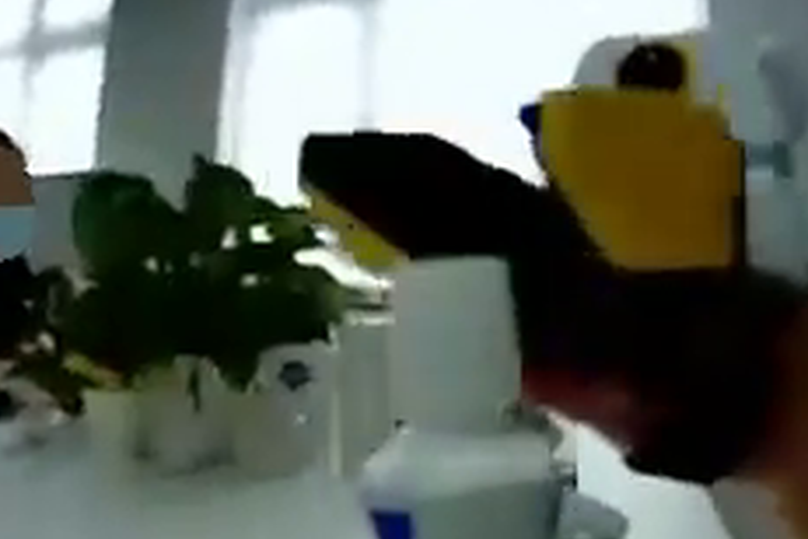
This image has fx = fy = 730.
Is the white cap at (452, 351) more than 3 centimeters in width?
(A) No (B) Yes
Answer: A
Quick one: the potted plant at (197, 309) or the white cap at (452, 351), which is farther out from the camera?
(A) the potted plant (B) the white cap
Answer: A
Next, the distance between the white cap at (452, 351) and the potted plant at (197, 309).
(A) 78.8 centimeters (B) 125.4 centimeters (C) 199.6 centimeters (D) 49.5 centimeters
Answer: A
